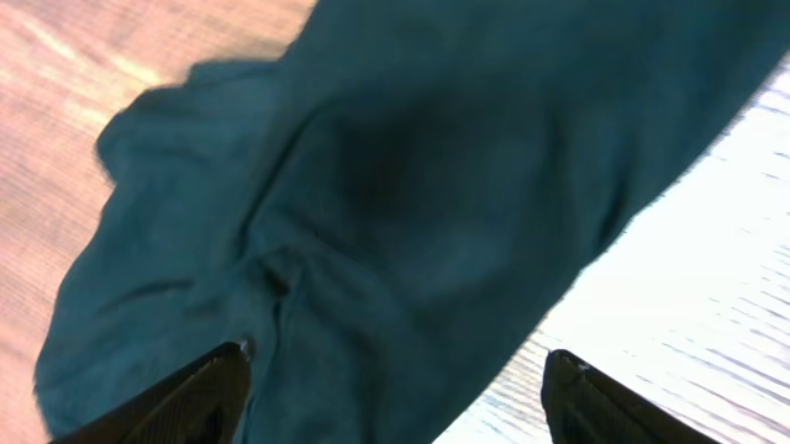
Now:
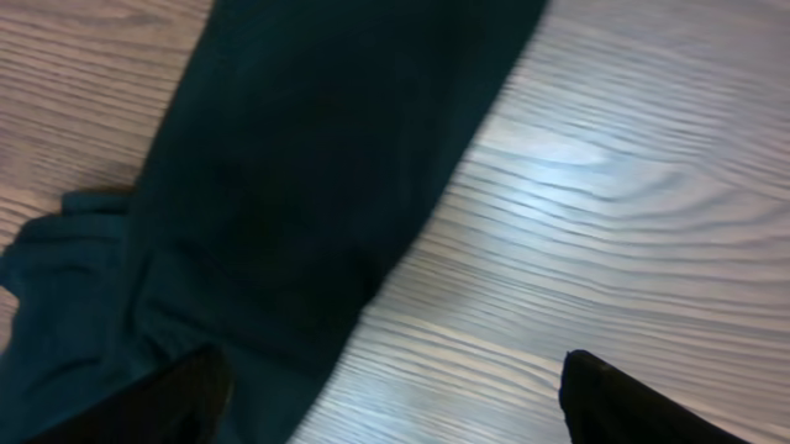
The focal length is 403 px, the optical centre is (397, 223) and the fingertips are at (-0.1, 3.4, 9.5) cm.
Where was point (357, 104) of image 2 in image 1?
out of view
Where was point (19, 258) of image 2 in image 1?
[129, 130]
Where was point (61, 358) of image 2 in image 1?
[146, 275]
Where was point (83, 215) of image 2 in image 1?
[214, 87]
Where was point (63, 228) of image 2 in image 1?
[184, 102]
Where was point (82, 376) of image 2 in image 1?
[166, 303]
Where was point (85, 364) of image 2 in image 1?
[173, 287]
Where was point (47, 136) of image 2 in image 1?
[190, 1]
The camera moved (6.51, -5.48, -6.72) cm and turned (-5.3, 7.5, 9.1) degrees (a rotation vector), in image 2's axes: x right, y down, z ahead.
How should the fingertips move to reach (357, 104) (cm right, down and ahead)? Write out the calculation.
Match in image 1: out of view, so can't triangulate
Estimated depth ≈ 21.3 cm
Right of the camera = (x - centre x) × depth / focal length = (357 - 397) × 21.3 / 403 = -2.1 cm
Down from the camera = (y - centre y) × depth / focal length = (104 - 223) × 21.3 / 403 = -6.3 cm
From the fingertips = (right, down, depth) - fingertips = (-2.1, -6.3, 21.3) - (-0.1, 3.4, 9.5) = (-2.0, -9.7, 11.8) cm
Between the fingers? no
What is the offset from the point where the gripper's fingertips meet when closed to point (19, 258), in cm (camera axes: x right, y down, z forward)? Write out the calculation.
Match in image 1: (129, 130)
Lens distortion: small
Corrected for the turn = (129, 130) rotated by (5.3, -7.5, -9.1) degrees = (21, 132)
Parallax in y = 132 - 258 = -126 px
Pixels from centre = 132 - 223 = -91 px
Depth = (focal length × move down - pixels from centre × move ahead) / parallax = (403 × (-5.48) - (-91) × (-6.72)) / (-126) = (-2208.44 - 611.52) / (-126) = -2819.96 / (-126) = 22.4 cm
Right of the camera ≈ -21.3 cm
Down from the camera ≈ 2.0 cm
From the fingertips = (right, down, depth) - fingertips = (-21.3, 2.0, 22.4) - (-0.1, 3.4, 9.5) = (-21.2, -1.4, 12.9) cm
Between the fingers? no
